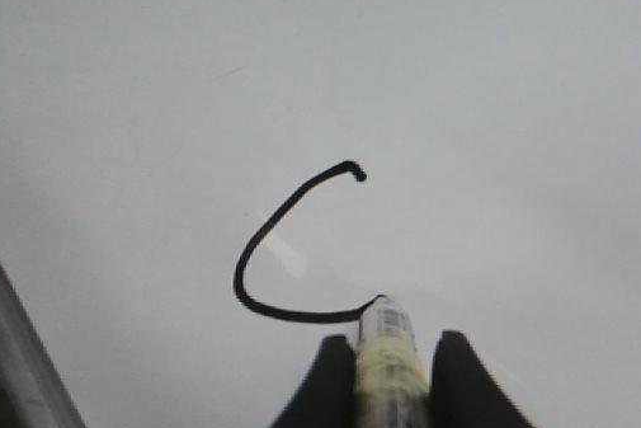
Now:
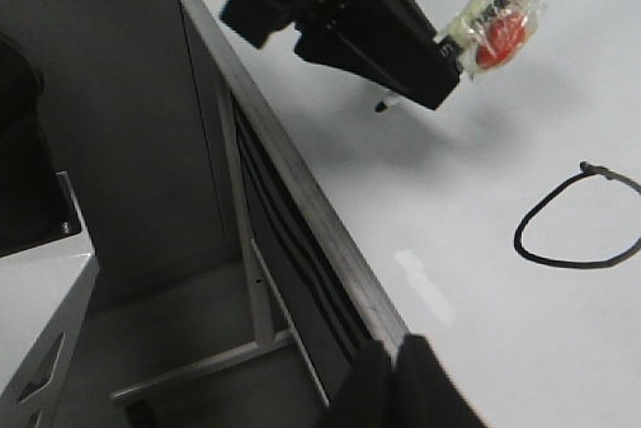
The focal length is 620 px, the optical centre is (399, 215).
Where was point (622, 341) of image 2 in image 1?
out of view
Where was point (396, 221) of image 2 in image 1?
[69, 252]
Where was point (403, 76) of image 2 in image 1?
moved
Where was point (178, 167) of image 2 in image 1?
out of view
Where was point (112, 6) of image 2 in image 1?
out of view
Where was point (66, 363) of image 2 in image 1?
out of view
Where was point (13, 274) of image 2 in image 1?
out of view
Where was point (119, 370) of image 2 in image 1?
out of view
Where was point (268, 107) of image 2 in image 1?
out of view
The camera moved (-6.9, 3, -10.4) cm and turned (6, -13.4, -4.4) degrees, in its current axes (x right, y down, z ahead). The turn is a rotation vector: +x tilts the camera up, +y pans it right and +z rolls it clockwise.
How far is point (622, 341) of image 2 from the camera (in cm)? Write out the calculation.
In image 1: out of view, so can't triangulate
Depth by eye ≈ 28.0 cm
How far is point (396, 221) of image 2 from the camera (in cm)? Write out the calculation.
In image 1: (69, 252)
Lens distortion: small
With the camera's turn undone = (69, 252) rotated by (-6, 13.4, 4.4) degrees = (231, 294)
Disparity in x = 231 − 396 = -165 px
Pixels from centre = 231 − 399 = -168 px
Depth = (focal length × move right − pixels from centre × move ahead) ÷ disparity = (620 × (-6.9) − (-168) × (-10.4)) ÷ (-165) = (-4278 − 1747.2) ÷ (-165) = -6025.2 ÷ (-165) = 36.5 cm
